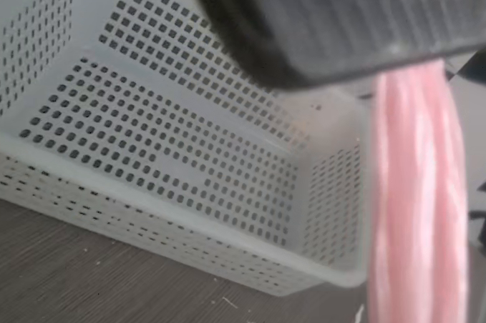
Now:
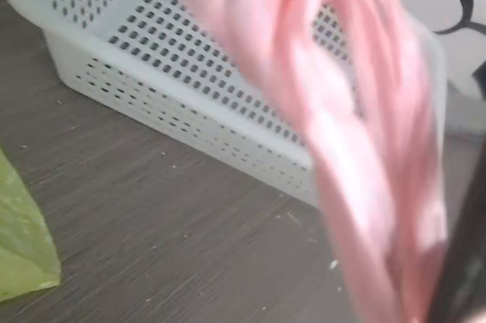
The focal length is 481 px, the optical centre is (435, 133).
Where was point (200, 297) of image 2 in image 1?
out of view
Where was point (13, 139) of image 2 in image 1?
out of view
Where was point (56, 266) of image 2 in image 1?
out of view
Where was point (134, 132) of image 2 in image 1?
[52, 230]
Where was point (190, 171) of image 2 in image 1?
[116, 264]
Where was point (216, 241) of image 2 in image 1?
out of view
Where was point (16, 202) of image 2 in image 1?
out of view
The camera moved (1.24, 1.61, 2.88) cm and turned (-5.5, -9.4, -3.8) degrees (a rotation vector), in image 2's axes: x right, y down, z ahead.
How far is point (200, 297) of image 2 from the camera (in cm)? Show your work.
Same point in image 1: out of view, so can't triangulate
Estimated depth ≈ 37.7 cm
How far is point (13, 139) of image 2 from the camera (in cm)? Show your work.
Same point in image 1: out of view, so can't triangulate
Estimated depth ≈ 35.1 cm
